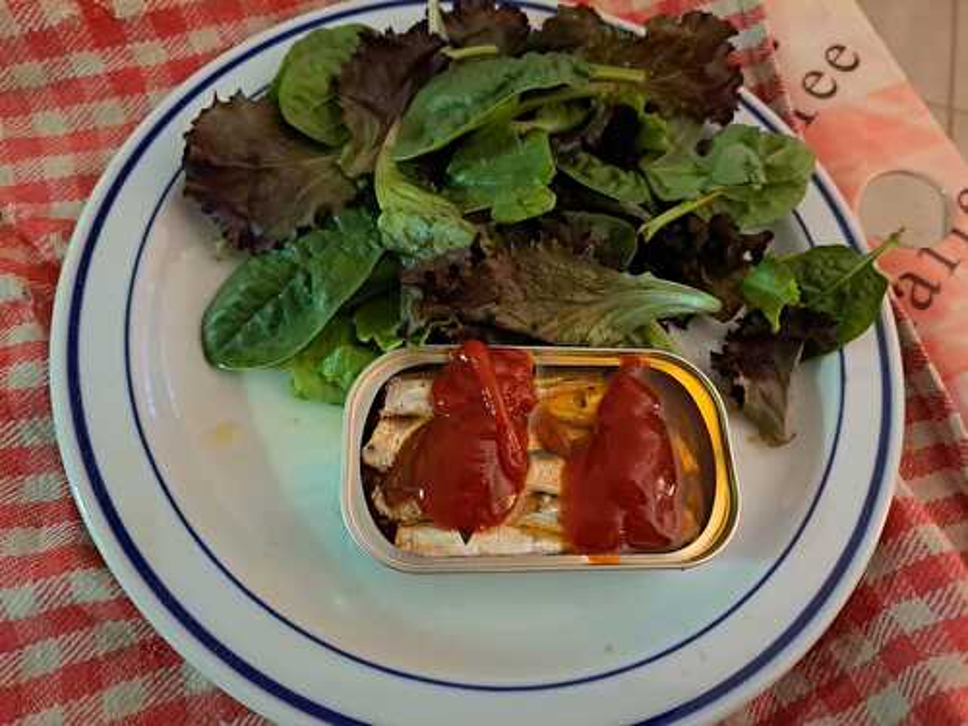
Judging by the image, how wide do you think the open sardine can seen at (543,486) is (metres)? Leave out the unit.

0.058

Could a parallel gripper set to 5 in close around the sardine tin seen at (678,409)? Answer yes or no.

yes

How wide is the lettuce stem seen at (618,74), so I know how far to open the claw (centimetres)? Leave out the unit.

0.4

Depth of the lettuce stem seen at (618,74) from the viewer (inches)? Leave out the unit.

17.6

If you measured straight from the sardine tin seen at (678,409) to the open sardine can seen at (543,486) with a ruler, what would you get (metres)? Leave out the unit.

0.051

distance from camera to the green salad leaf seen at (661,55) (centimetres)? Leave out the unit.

46.1

